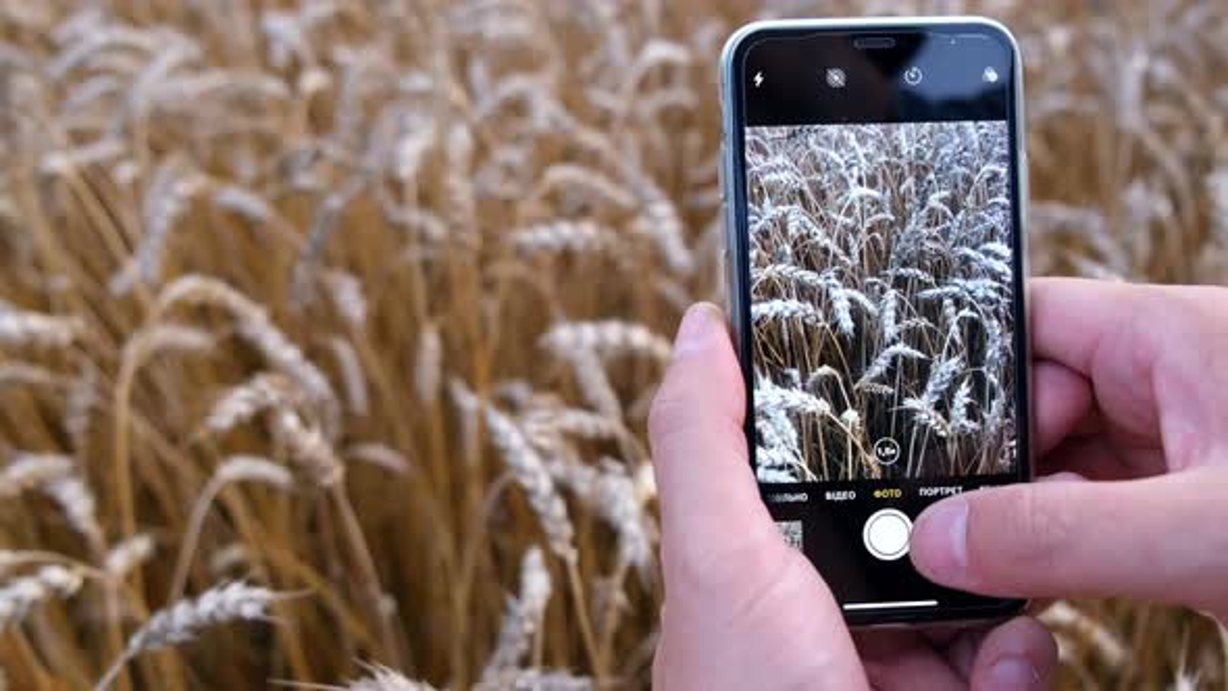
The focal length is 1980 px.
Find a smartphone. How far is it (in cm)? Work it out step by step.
Position in the image: (879, 286)
Edges: (871, 23), (887, 623)
Span in the image = √((887 − 871)² + (623 − 23)²) = 600 px
Physical span ≈ 14.8 cm
Depth = focal length × physical span ÷ span in the image = 1980 × 14.8 ÷ 600 = 48.8 cm
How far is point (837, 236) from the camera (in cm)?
48.9
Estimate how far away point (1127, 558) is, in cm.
40.4
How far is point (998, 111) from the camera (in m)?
0.497
